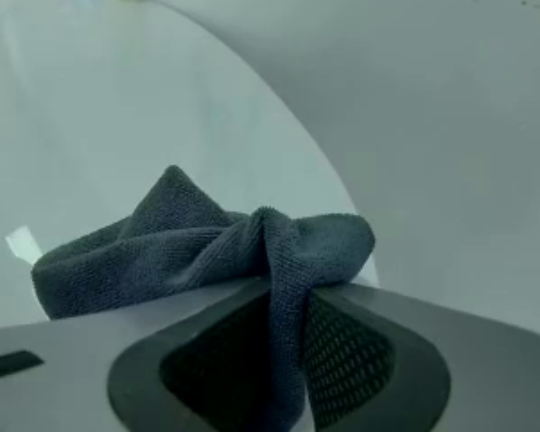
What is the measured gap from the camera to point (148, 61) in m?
0.246

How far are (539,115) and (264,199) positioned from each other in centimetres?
28.8

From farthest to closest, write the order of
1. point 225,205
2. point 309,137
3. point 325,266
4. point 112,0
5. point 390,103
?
point 112,0 > point 390,103 > point 309,137 > point 225,205 > point 325,266

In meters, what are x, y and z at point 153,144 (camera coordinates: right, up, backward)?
(-0.083, 0.048, -0.179)

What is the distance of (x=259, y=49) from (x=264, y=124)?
19.3cm

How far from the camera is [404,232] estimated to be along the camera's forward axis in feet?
1.231

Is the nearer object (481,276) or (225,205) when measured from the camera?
(225,205)

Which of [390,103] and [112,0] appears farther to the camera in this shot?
[112,0]

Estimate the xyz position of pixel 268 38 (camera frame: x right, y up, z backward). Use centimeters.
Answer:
(-0.5, 23.9, -31.5)

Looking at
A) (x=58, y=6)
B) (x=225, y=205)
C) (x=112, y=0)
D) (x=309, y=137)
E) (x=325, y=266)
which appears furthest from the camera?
(x=112, y=0)

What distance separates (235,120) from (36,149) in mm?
151

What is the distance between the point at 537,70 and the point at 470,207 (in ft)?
0.586

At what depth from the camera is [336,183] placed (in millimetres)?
191

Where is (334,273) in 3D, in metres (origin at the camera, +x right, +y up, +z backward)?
(0.024, -0.023, -0.105)

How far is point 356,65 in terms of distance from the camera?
273mm

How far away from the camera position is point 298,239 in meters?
0.108

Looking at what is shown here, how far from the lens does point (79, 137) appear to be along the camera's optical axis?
167 millimetres

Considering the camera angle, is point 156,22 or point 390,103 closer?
point 390,103

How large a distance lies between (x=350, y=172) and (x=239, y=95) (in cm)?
20.0

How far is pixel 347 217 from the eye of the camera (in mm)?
122

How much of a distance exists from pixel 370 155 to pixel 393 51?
137mm

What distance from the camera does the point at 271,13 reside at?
29.0 centimetres

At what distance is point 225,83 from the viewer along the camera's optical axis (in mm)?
249
